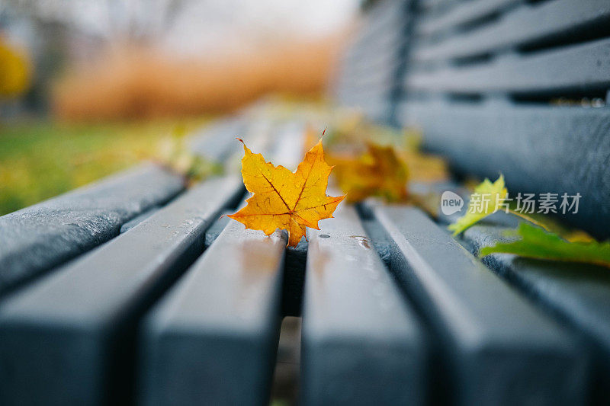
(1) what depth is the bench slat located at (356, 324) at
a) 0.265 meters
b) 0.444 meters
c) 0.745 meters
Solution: a) 0.265 meters
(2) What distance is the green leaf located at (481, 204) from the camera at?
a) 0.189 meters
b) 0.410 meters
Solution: b) 0.410 meters
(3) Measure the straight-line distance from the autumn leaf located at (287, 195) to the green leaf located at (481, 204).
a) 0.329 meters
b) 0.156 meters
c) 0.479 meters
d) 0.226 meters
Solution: b) 0.156 meters
